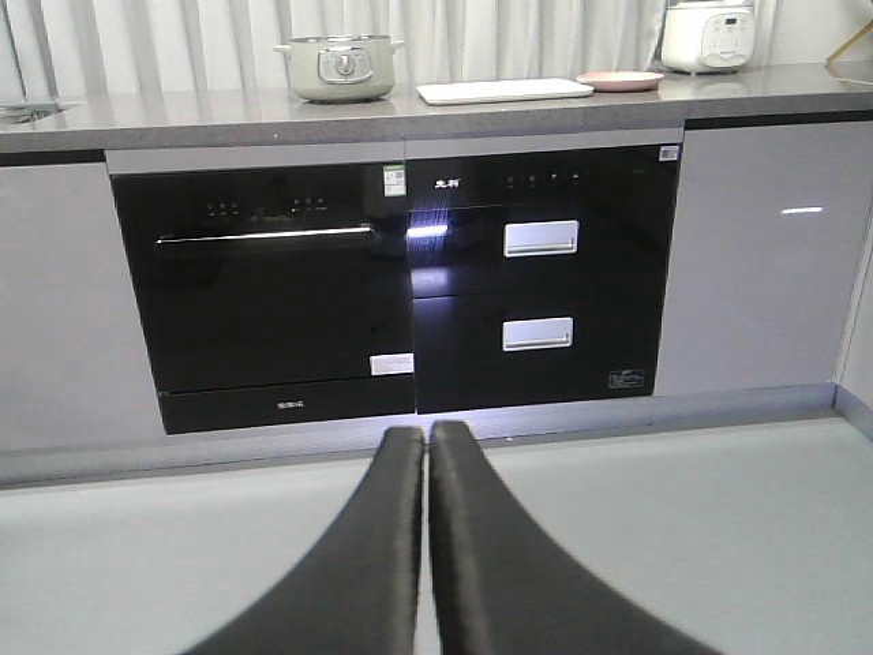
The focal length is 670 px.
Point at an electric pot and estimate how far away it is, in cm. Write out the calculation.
Location: (332, 68)
Endpoints: (289, 70), (391, 66)
Apparent size = sqrt((391 - 289)**2 + (70 - 66)**2) = 102 px
True size ~ 22.9 cm
Depth = focal length * true size / apparent size = 670 * 22.9 / 102 = 150.4 cm
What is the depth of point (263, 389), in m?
1.557
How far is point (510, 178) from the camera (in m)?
1.419
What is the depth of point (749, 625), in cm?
116.5
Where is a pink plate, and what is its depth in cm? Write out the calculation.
Location: (622, 81)
Endpoints: (579, 81), (659, 81)
Apparent size = 659 - 579 = 80 px
True size ~ 17.9 cm
Depth = focal length * true size / apparent size = 670 * 17.9 / 80 = 149.9 cm
